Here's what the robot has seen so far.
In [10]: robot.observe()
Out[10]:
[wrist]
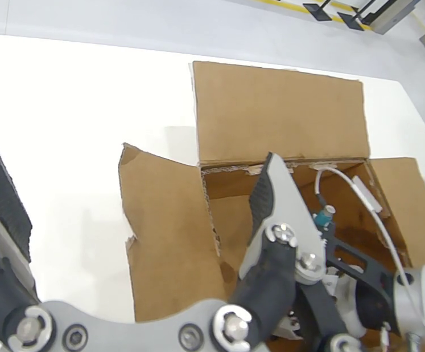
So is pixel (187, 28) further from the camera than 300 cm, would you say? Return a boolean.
false

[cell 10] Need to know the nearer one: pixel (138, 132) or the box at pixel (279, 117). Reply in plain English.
The box at pixel (279, 117) is closer.

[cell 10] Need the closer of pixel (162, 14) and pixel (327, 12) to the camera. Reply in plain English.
I'd say pixel (162, 14).

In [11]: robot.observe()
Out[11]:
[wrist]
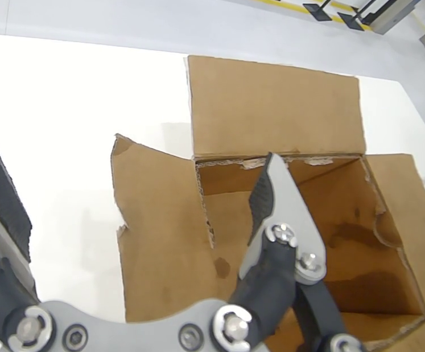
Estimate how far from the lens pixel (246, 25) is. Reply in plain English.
It's roughly 231.2 cm from the lens.

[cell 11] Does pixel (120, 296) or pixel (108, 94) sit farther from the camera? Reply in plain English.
Probably pixel (108, 94).

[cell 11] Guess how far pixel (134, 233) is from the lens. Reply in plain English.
19.7 cm or so.

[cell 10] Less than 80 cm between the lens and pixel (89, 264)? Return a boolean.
true

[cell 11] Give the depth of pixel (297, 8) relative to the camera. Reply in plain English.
Depth: 291.5 cm.

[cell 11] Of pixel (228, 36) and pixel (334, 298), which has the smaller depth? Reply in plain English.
Pixel (334, 298) is closer.

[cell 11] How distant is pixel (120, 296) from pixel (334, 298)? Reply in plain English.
My estimate is 37.1 cm.

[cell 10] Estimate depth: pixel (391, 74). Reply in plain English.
I'd estimate 319.1 cm.

